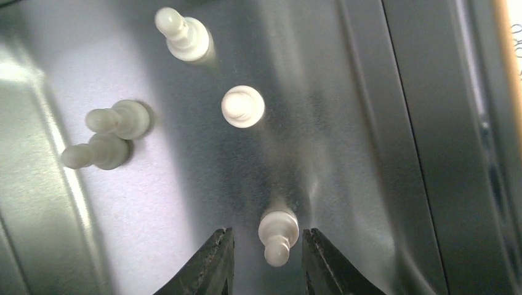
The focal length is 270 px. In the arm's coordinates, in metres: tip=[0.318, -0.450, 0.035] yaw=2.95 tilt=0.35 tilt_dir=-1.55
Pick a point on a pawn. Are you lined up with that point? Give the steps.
Pawn: pixel (124, 120)
Where the gripper would land: (267, 243)
Error right in the picture: about -0.053 m
Error up in the picture: about 0.045 m
Picture right, in the arm's axes = (cos(yaw), sin(yaw)) = (cos(2.95), sin(2.95)) = (-0.982, 0.190)
Picture up, in the arm's axes = (-sin(yaw), cos(yaw)) = (-0.190, -0.982)
Move = error right * picture right + error up * picture up = -0.053 * (-0.982, 0.190) + 0.045 * (-0.190, -0.982) = (0.043, -0.054) m
Goal = tip + move = (0.318, -0.450) + (0.043, -0.054) = (0.361, -0.504) m
Length of the move = sqrt(0.043^2 + (-0.054)^2) = 0.069 m
Lined up (within 0.02 m)? 0.069 >= 0.02, so no
